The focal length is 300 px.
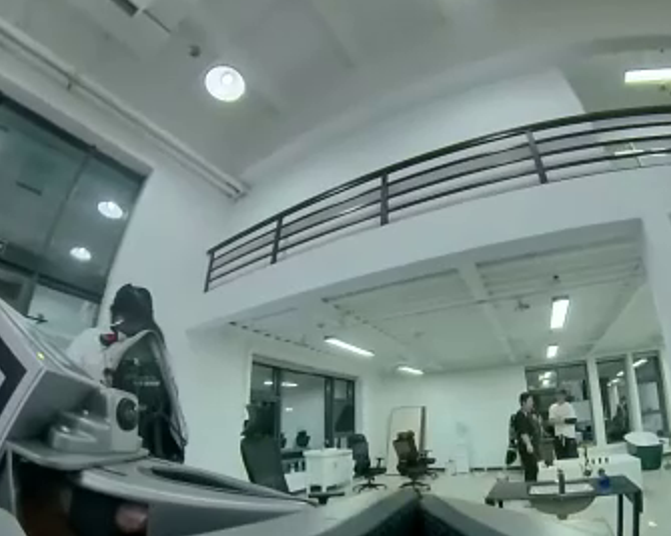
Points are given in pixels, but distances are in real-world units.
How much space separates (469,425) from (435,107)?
18.424 ft

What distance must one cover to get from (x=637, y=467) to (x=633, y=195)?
11.965 ft

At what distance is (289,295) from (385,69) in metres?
2.998

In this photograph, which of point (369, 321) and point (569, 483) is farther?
point (369, 321)

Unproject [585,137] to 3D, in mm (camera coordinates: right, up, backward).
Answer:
(2119, 1346, -2146)

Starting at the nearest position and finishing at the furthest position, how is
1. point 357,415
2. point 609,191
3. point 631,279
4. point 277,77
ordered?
point 609,191, point 631,279, point 277,77, point 357,415

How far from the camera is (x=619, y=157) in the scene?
6.086ft

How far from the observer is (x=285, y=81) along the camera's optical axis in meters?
4.174

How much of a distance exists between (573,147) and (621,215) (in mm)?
935

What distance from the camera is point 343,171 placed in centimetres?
398.0

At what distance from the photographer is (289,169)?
4826mm

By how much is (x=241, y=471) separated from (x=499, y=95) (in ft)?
20.658

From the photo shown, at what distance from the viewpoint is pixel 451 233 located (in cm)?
231.8

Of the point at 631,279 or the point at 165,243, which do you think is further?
the point at 165,243

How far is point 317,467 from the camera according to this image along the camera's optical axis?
5164 mm

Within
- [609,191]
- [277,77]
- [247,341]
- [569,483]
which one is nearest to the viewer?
[569,483]

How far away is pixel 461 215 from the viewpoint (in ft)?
7.643

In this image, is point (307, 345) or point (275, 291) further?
point (307, 345)

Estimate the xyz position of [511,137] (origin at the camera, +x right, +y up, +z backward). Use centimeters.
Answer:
(156.9, 133.9, -256.6)

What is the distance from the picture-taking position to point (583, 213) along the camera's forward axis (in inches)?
67.86

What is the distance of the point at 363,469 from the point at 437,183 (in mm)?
5582

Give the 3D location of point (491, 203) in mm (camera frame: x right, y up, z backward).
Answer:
(1183, 562, -2207)

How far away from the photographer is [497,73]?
3.105 m
